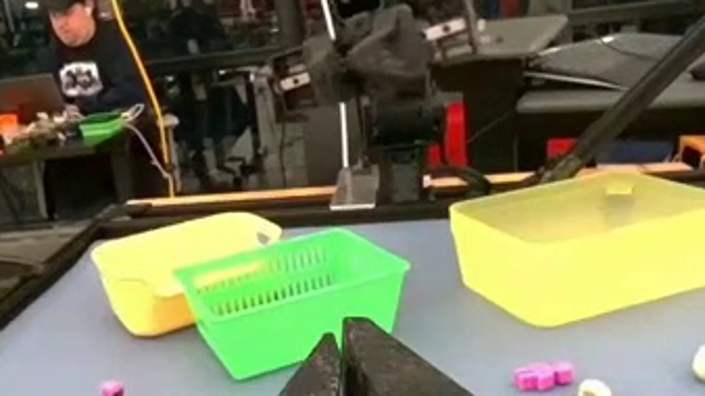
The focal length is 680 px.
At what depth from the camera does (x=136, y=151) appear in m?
2.46

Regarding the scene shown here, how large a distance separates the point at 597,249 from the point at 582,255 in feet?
0.04

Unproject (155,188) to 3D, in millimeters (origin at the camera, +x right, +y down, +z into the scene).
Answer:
(-771, -37, 2558)

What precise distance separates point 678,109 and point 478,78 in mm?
273

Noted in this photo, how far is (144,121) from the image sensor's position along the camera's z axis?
2.51 m

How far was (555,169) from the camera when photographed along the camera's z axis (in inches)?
29.15

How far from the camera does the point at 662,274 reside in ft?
1.74

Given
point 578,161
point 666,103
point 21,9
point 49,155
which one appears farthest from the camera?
point 21,9

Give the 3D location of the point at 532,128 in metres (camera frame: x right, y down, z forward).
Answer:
(0.265, -0.103, 1.069)

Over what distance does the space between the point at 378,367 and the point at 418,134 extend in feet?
2.17

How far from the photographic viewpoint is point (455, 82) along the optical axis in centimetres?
109.1

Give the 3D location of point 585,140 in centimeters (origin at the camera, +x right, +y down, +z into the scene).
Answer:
(23.3, -5.7, 73.2)

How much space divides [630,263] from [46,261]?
0.53m

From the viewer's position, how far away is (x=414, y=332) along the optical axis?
20.17 inches

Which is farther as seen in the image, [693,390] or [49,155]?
[49,155]

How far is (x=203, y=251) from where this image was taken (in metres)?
0.63

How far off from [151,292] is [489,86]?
71.9cm

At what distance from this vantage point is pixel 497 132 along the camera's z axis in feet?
3.57

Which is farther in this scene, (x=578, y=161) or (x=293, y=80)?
(x=578, y=161)

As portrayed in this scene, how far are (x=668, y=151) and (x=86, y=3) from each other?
2.18 meters

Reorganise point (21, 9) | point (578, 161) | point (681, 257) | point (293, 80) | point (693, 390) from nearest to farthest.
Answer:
1. point (693, 390)
2. point (681, 257)
3. point (293, 80)
4. point (578, 161)
5. point (21, 9)

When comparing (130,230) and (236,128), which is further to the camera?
(236,128)

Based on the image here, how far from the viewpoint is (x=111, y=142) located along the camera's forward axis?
2133 millimetres
